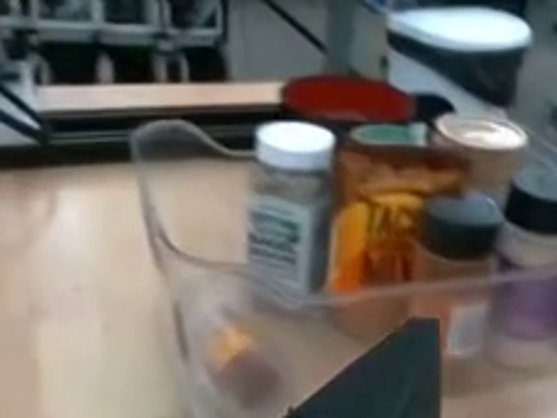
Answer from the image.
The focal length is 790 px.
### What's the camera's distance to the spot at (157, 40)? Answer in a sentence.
The camera sees the spot at (157, 40) at a depth of 2.261 m.

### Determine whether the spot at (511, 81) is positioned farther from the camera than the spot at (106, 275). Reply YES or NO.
YES

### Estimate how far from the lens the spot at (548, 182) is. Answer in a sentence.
The estimated depth of the spot at (548, 182) from the camera is 0.423 m.

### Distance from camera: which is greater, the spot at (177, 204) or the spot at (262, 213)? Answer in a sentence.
Of the spot at (177, 204) and the spot at (262, 213), the camera is farther from the spot at (177, 204).

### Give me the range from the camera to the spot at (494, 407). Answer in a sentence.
The camera's distance to the spot at (494, 407) comes out to 0.426 m.

